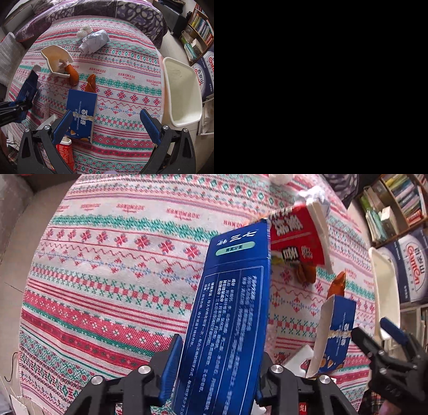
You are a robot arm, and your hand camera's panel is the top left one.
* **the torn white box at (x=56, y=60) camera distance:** 13.9 centimetres
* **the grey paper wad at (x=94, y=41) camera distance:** 17.9 centimetres
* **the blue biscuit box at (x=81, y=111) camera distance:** 12.9 centimetres
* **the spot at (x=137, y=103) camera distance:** 16.3 centimetres
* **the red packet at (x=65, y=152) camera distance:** 9.8 centimetres
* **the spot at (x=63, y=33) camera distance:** 25.1 centimetres
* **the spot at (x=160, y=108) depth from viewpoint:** 15.5 centimetres
